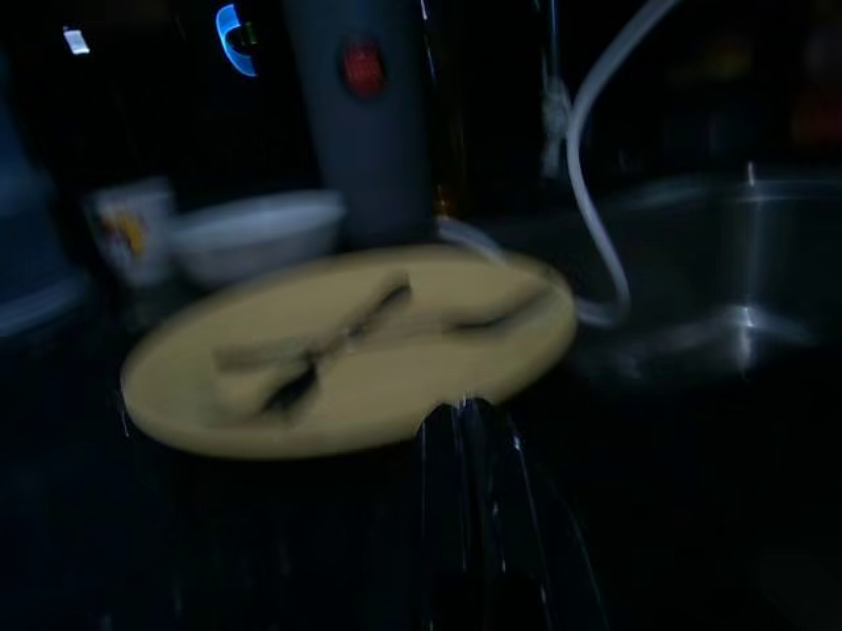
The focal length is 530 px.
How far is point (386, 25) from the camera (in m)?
0.467
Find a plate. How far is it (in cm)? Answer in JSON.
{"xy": [354, 349], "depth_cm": 25.8}
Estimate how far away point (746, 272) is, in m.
0.658
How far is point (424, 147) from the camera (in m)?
0.521
